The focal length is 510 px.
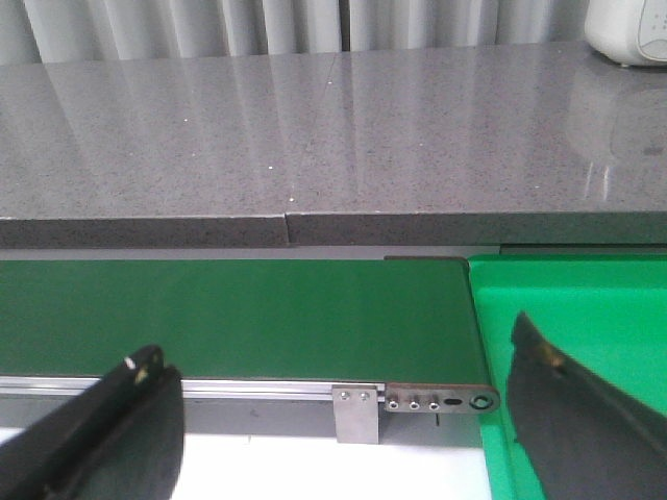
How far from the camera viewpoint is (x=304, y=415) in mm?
439

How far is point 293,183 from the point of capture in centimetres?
58.4

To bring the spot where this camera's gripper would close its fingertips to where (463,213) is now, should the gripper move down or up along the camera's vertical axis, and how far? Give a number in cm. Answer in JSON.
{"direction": "up", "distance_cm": 5.7}

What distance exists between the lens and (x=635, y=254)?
1.739ft

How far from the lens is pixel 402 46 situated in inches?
41.50

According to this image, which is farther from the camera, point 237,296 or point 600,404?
point 237,296

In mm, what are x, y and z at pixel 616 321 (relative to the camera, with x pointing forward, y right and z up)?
(502, 277, -81)

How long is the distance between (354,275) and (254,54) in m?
0.790

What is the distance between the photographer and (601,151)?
59.9 centimetres

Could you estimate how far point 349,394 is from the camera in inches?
14.96

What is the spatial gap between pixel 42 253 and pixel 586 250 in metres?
0.587

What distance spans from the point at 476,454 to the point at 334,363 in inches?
5.17

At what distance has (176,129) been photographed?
74.4cm

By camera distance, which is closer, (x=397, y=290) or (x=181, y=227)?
(x=397, y=290)

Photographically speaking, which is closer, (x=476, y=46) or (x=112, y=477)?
(x=112, y=477)

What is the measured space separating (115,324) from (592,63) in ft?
2.789

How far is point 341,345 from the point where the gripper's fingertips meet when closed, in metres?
0.297

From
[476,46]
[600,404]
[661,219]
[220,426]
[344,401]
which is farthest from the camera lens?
[476,46]

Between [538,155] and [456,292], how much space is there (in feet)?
0.810

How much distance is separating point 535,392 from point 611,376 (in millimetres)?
412

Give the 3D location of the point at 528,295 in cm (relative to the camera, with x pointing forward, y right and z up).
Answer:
(54.0, 20.8, -6.0)

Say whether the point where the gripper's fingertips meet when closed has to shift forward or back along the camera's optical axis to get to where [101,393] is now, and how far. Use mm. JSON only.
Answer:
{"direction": "back", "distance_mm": 27}

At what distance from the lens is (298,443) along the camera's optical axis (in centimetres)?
41.8

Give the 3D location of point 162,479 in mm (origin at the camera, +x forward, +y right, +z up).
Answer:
(109, -35, -51)

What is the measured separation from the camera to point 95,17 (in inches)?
42.80

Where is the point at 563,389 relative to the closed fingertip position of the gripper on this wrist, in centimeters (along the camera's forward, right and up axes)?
(-2.6, 3.8, 0.6)

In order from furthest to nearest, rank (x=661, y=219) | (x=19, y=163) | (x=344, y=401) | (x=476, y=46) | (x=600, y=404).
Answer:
(x=476, y=46), (x=19, y=163), (x=661, y=219), (x=344, y=401), (x=600, y=404)
